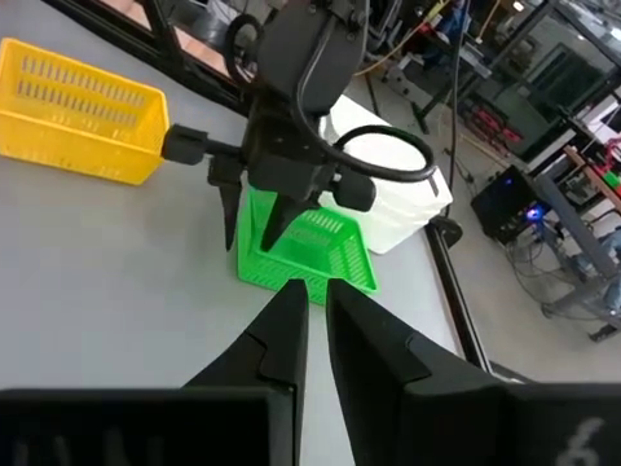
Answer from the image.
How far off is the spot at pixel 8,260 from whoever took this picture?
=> 28.9 cm
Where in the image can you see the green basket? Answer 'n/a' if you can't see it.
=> 320,253
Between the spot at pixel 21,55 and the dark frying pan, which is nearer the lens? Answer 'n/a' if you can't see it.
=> n/a
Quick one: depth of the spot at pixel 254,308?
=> 39.9 cm
